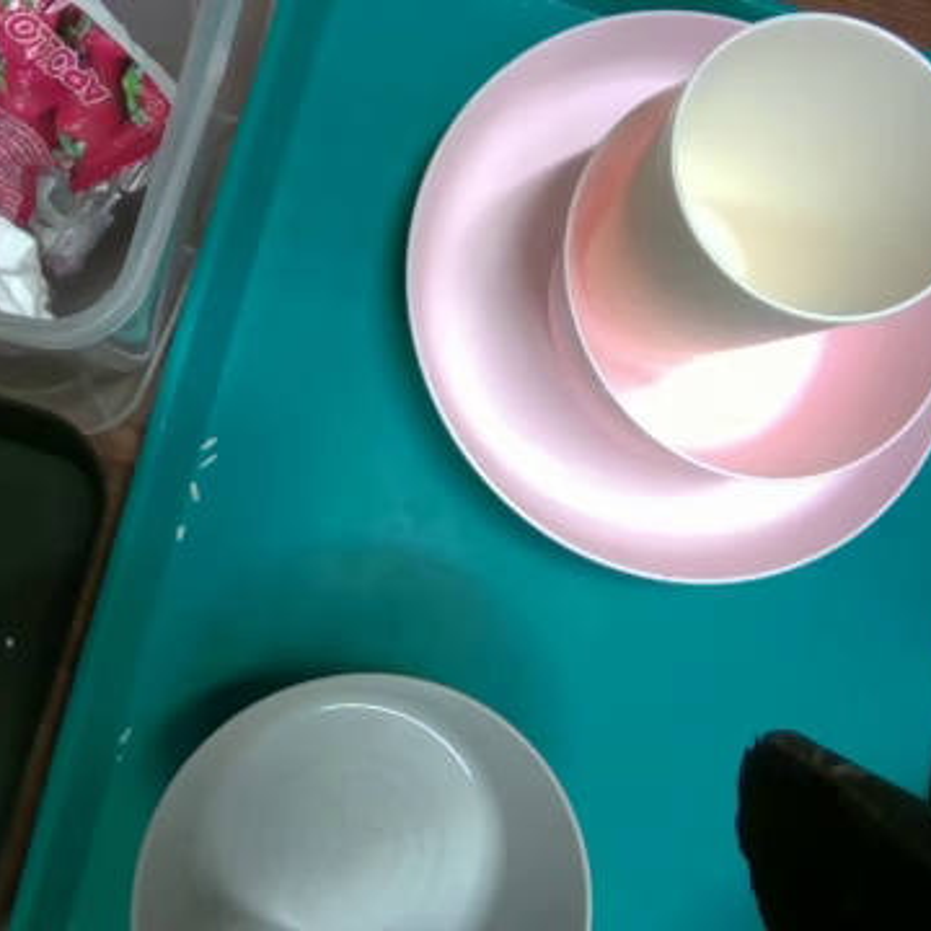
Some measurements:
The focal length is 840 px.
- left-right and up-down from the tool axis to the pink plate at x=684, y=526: Right by 11 centimetres and down by 6 centimetres.
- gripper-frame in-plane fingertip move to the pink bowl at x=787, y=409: Right by 15 centimetres and down by 3 centimetres.
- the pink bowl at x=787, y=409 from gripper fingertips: 24 centimetres.
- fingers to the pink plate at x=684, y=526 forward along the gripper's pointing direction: 16 centimetres.
